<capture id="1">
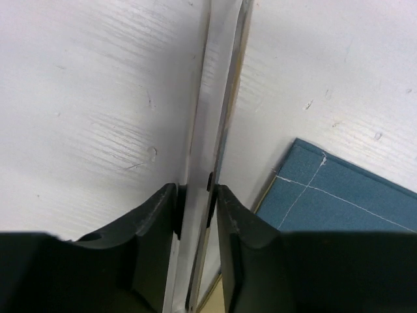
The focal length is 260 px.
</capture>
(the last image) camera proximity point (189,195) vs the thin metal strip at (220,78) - The thin metal strip at (220,78)
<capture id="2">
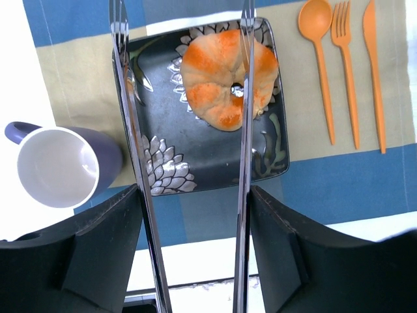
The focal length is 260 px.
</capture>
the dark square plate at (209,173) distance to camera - 13 inches
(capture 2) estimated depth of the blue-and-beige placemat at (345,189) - 13 inches
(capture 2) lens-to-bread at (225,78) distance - 11 inches
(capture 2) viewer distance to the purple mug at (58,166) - 11 inches
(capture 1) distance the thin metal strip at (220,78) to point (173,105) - 1 inch
